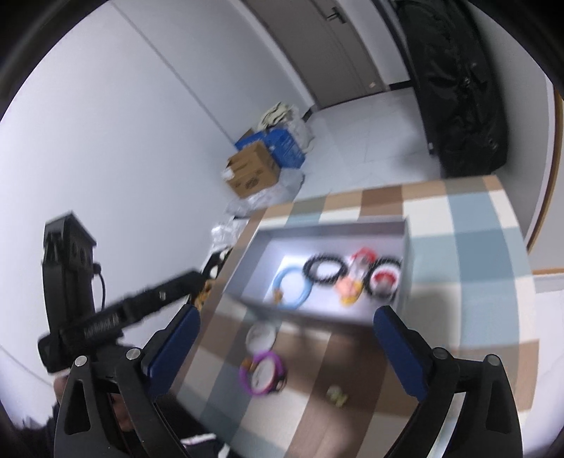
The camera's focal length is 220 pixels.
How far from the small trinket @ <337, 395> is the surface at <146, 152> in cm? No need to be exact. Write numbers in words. one hundred eighteen centimetres
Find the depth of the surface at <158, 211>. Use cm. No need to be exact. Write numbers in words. ninety-two centimetres
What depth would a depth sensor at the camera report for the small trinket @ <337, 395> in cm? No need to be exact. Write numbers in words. fifteen centimetres
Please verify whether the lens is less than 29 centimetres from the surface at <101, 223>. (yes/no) no
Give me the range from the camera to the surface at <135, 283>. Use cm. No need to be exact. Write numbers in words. eighty-two centimetres
